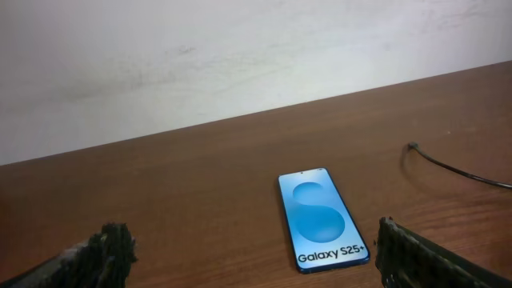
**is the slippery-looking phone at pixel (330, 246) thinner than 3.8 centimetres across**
No.

